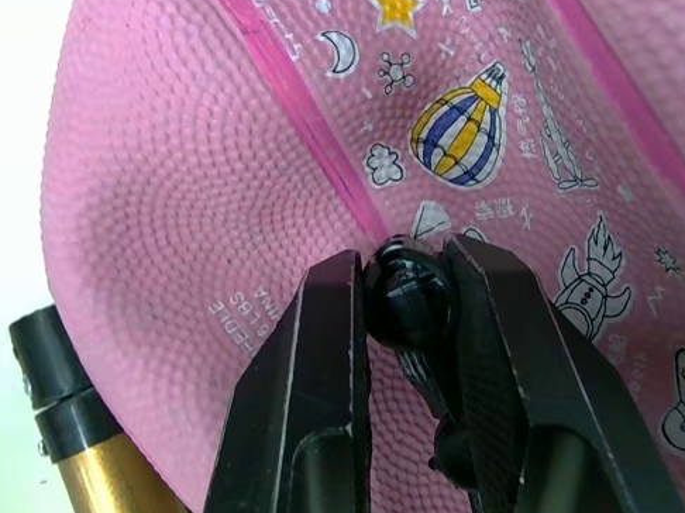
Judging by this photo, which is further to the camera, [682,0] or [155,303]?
[155,303]

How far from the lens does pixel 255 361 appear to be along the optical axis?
0.235 ft

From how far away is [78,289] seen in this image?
3.64 inches

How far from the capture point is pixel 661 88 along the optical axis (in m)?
0.064

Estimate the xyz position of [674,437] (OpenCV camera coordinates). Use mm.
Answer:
(49, 27, 82)

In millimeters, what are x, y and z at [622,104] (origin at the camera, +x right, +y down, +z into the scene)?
(36, -20, 69)

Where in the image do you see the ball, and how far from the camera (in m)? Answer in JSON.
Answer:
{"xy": [182, 219], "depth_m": 0.096}

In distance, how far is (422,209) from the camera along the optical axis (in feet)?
0.350

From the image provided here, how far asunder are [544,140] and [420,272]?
0.032m

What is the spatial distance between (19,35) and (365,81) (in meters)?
0.152

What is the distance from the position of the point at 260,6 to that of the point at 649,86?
59mm

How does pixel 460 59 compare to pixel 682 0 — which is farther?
pixel 460 59

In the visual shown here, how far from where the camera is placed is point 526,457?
2.41 inches

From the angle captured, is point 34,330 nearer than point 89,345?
No

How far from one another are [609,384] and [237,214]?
0.211 ft

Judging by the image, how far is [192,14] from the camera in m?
0.086

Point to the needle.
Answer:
(409, 293)

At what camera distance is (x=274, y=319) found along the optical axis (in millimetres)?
102

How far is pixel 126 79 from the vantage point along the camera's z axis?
0.089 m
